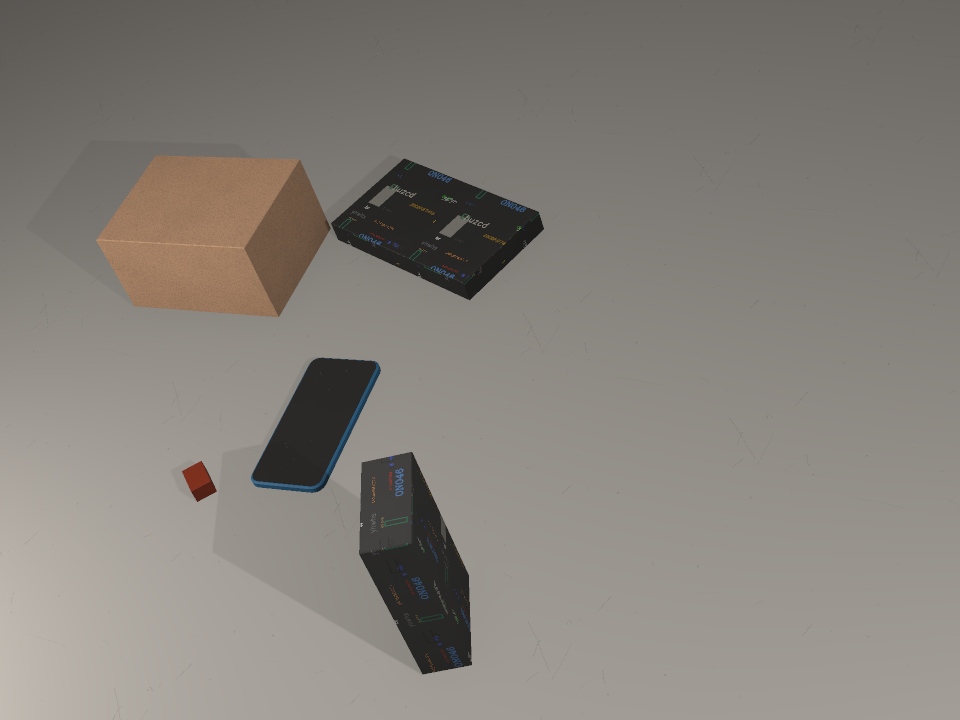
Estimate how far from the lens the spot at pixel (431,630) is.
4 ft
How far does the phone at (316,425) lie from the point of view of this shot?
5 ft
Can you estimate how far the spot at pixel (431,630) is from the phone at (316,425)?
1 ft
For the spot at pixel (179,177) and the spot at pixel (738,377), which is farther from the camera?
the spot at pixel (179,177)
